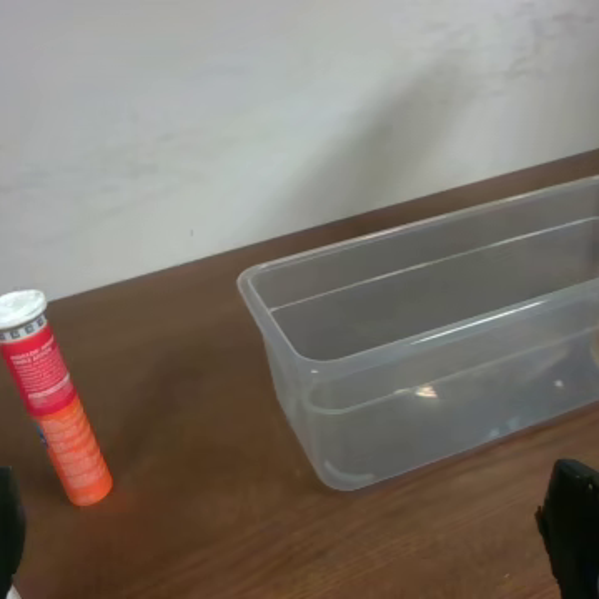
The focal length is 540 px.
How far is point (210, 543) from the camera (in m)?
0.298
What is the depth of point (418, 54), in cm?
66.5
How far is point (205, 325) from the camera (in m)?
0.513
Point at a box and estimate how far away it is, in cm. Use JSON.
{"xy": [398, 393], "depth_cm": 28.5}
